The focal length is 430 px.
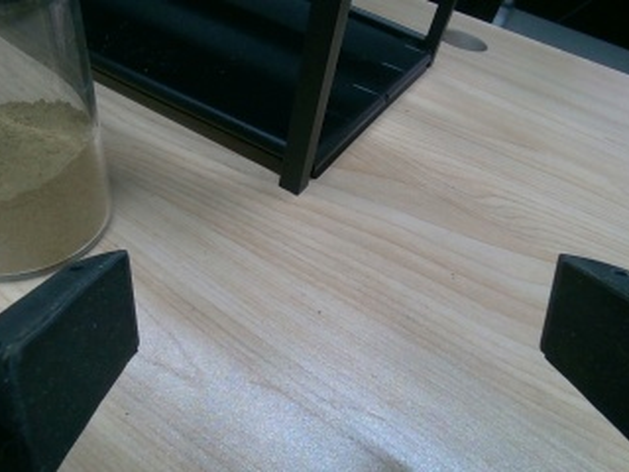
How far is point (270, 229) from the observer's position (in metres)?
0.10

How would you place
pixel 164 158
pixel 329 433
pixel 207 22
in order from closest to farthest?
pixel 329 433, pixel 164 158, pixel 207 22

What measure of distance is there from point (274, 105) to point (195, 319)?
72mm

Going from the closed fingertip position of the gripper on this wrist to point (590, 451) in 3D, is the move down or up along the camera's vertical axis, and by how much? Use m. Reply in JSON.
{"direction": "down", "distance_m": 0.031}

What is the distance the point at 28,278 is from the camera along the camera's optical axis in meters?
0.08

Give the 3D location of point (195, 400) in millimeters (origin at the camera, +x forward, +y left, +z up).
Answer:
(68, 19, -26)

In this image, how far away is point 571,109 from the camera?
189mm

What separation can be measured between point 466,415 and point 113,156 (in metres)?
0.10

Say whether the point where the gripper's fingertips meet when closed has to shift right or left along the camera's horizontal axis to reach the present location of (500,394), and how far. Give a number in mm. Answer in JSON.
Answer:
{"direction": "right", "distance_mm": 30}

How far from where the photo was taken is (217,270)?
0.09 m

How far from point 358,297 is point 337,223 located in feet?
0.07

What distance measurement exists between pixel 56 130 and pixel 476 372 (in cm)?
8.5

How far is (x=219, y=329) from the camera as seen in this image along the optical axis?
0.08 meters

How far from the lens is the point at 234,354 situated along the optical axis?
0.07 meters

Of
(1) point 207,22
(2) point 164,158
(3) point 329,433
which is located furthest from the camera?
(1) point 207,22

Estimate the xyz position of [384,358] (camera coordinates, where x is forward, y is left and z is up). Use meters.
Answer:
(0.081, -0.013, -0.023)

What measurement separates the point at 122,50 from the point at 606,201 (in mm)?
160

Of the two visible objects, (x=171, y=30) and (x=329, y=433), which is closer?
(x=329, y=433)

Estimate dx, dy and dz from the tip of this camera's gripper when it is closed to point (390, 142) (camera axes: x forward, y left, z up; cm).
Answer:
(2.4, -1.9, 3.6)

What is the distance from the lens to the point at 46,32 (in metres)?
0.06

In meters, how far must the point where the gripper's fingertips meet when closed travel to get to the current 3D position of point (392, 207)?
0.02

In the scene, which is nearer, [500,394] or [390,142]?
[500,394]

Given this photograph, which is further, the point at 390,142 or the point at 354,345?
the point at 390,142

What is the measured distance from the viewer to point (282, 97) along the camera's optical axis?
0.423 feet

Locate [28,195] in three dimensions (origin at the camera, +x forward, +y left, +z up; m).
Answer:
(0.067, 0.046, 0.007)

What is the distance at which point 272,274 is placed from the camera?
8.9 cm

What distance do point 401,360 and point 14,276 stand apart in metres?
0.07
